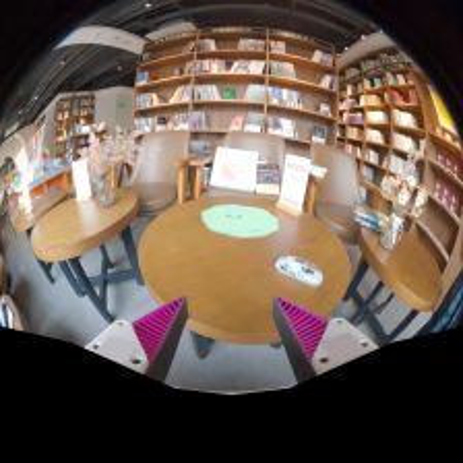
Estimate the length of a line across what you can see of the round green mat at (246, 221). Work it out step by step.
Physical size ≈ 24.8 cm
Edge pixels: (203, 221), (278, 221)
Apparent size = 278 − 203 = 75 px
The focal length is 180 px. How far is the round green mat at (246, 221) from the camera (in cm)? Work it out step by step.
Depth = focal length × physical size ÷ apparent size = 180 × 24.8 ÷ 75 = 59.5 cm
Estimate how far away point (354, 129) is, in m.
2.528
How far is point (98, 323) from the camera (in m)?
0.671
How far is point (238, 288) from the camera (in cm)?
34.7
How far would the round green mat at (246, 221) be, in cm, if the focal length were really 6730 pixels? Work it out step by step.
Depth = focal length × physical size ÷ apparent size = 6730 × 24.8 ÷ 75 = 2225.4 cm
